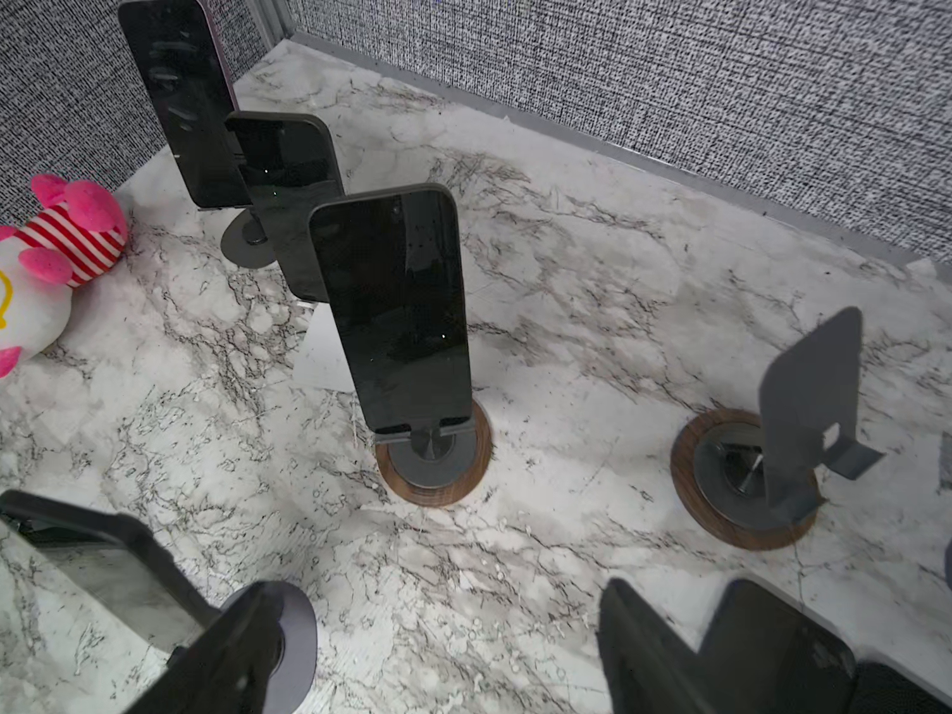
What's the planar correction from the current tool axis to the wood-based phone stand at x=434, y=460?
Shift 0.3 cm right and 12.3 cm down.

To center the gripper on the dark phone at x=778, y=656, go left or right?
Going by the photo, right.

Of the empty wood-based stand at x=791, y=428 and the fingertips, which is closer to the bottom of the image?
The fingertips are nearer the bottom of the image than the empty wood-based stand at x=791, y=428.

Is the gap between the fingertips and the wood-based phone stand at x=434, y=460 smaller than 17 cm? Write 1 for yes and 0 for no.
0

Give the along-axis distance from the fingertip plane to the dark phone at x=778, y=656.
Looks like 9.2 cm.

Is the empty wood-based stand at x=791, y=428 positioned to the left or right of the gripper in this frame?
Pretty sure it's right.

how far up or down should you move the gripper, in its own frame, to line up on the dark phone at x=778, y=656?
Move 17.8 cm down.

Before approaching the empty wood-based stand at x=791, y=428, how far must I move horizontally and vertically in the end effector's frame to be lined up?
It's 19.2 cm right and 4.2 cm down.

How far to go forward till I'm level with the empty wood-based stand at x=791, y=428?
Close to 12.2 cm.

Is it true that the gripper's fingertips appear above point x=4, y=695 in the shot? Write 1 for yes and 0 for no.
1.

